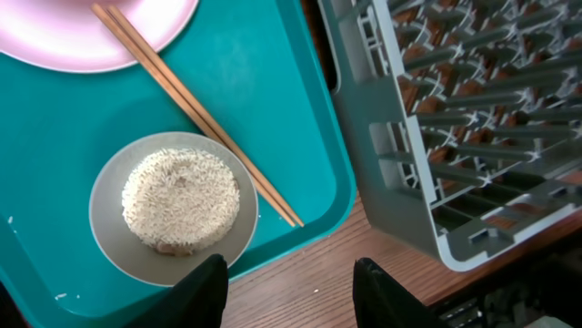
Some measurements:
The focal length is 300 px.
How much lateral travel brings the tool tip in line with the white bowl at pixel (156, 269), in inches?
left: 4.2 inches
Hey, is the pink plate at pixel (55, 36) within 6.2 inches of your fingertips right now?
no
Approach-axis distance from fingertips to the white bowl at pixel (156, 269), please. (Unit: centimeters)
10.3 centimeters
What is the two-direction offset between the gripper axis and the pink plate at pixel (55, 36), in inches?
left: 6.9 inches / up: 2.4 inches
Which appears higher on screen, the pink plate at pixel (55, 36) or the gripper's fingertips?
the pink plate at pixel (55, 36)
